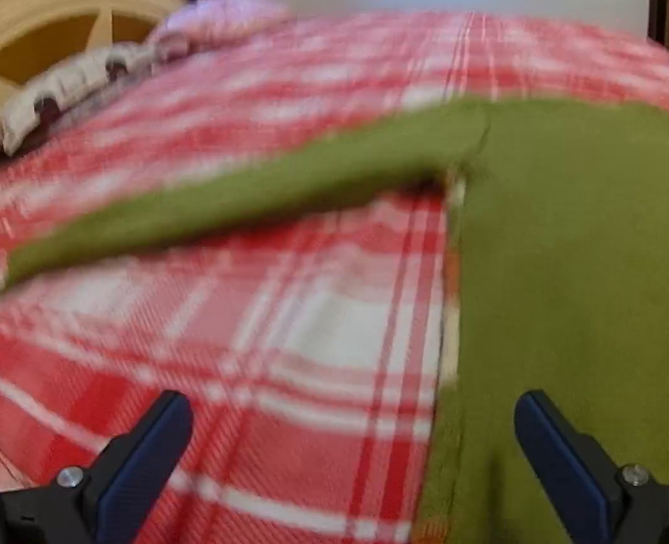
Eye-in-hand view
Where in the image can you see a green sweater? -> 647,294
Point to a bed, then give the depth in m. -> 249,332, 0.165 m
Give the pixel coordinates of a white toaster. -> I can't spot any white toaster.
